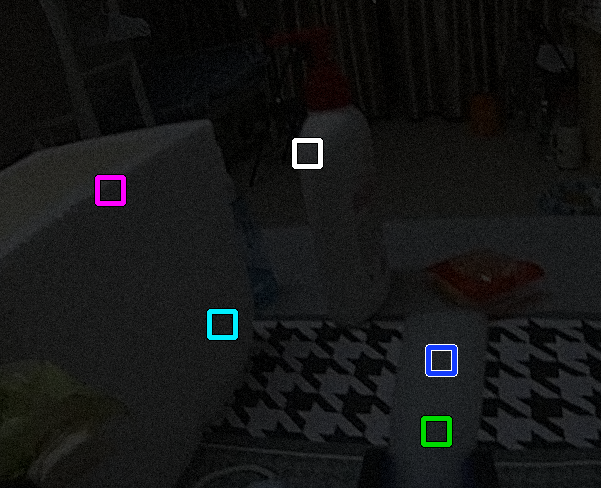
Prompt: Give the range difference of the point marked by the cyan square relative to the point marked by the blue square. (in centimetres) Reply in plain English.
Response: That's about 20.0 cm.

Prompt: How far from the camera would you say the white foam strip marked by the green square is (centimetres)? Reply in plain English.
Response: 11.6 cm or so.

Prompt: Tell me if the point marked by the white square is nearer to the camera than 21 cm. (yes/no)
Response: no

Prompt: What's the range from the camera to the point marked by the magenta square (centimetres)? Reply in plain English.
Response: The point marked by the magenta square sits about 24.8 cm away.

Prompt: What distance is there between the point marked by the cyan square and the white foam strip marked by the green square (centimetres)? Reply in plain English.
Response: About 22.8 cm apart.

